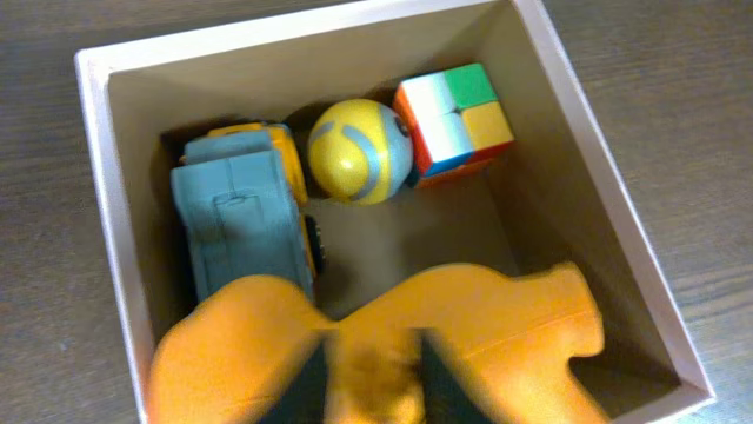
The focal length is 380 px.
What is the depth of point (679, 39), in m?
0.31
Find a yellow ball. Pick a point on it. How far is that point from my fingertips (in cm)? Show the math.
Where the fingertips would meet: pixel (373, 348), depth: about 9.5 cm
Yellow ball: pixel (359, 140), depth: about 18.9 cm
Ahead = object depth - fingertip depth = 18.9 - 9.5 = 9.4 cm
Right of the fingertips: about -0.8 cm
Down from the fingertips: about -7.0 cm
Straight-line distance = sqrt(ahead^2 + right^2 + down^2) = sqrt(9.4^2 + (-0.8)^2 + (-7.0)^2) = 11.7 cm
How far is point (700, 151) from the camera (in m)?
0.29
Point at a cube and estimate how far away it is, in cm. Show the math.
Pixel: (448, 107)
Edges: (410, 134), (501, 109)
Size in the image = sqrt((501 - 410)^2 + (134 - 109)^2) = 94 px
True size: about 5.2 cm
Distance from the camera = focal length * true size / size in the image = 380 * 5.2 / 94 = 21.0 cm
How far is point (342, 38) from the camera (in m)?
0.17
